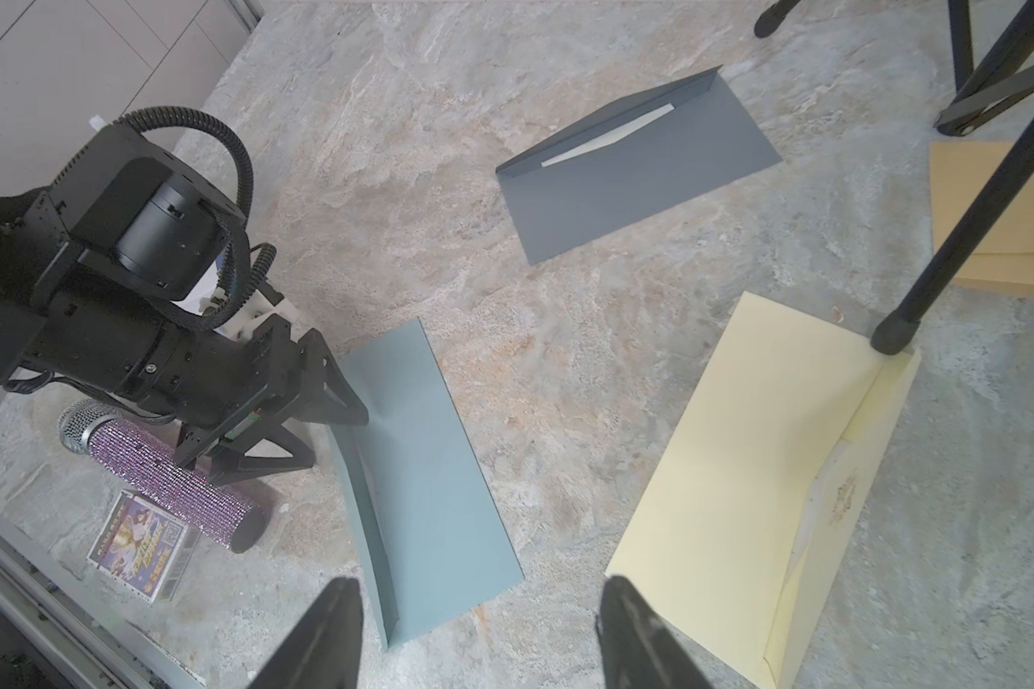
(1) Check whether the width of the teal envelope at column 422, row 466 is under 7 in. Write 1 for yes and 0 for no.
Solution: 1
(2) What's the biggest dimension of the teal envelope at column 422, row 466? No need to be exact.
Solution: 9 in
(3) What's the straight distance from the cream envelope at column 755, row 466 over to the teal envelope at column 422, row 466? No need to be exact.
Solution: 9 in
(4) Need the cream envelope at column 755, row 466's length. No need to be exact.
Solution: 9 in
